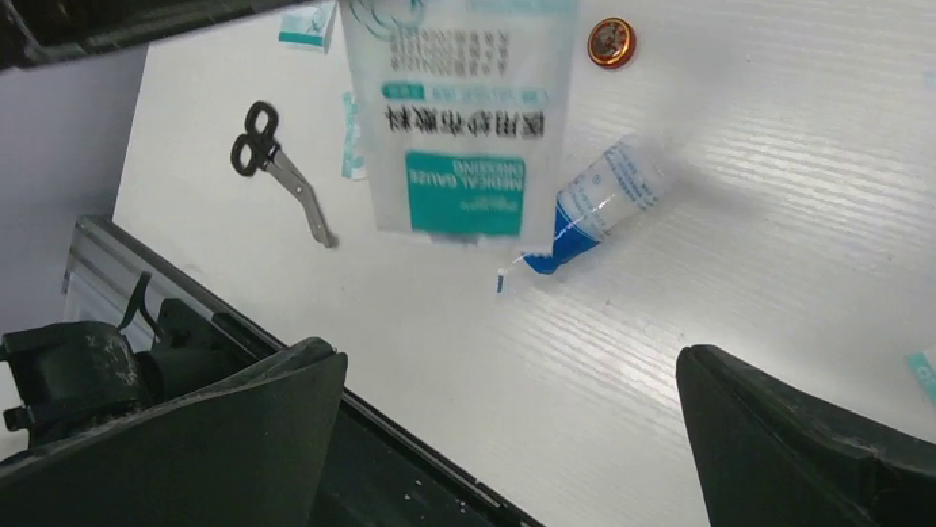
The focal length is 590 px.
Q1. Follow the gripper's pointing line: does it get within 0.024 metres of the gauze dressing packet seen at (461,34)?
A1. no

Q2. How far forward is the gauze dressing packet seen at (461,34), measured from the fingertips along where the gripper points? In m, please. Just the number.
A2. 0.058

